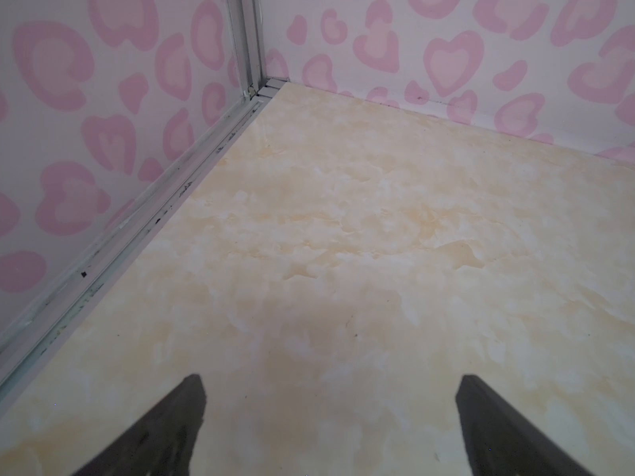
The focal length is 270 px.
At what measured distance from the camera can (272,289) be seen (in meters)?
0.218

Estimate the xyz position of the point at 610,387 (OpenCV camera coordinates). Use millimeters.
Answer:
(211, 100, 180)

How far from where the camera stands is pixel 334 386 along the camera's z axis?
17.9cm

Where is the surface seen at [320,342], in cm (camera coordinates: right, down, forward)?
(0.3, 7.1, 19.5)

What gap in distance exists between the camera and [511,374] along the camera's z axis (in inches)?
7.24

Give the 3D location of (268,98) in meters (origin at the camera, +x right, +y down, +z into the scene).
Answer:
(-0.075, -0.202, 0.418)

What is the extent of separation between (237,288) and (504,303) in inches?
8.71

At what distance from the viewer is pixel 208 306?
0.209 m

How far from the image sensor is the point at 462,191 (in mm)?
290

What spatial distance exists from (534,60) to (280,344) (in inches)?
16.86

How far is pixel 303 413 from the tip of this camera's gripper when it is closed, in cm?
9.3

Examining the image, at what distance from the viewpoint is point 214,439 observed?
0.532 feet

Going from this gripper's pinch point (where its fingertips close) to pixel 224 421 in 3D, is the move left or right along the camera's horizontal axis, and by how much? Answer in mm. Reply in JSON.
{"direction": "left", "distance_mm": 62}

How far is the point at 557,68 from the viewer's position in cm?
31.7

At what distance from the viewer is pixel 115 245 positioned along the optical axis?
0.260 metres

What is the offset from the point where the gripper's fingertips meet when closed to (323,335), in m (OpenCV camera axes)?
(0.000, 0.017, 0.102)

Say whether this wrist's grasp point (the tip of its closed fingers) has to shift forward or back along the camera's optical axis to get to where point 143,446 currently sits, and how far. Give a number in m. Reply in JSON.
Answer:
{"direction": "back", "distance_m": 0.027}

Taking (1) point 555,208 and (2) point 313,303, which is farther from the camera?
(1) point 555,208

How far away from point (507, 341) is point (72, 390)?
301mm

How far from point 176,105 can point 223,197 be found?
15.5 cm

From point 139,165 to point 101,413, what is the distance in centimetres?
24.1

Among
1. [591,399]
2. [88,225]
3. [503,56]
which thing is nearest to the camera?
[591,399]

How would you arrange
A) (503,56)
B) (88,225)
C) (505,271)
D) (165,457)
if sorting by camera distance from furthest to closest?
(503,56) → (88,225) → (505,271) → (165,457)

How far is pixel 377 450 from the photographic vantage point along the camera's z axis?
15.9 cm

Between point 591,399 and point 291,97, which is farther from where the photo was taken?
point 291,97

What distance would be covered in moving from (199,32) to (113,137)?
16.7 centimetres

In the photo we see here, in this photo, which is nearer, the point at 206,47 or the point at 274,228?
the point at 274,228
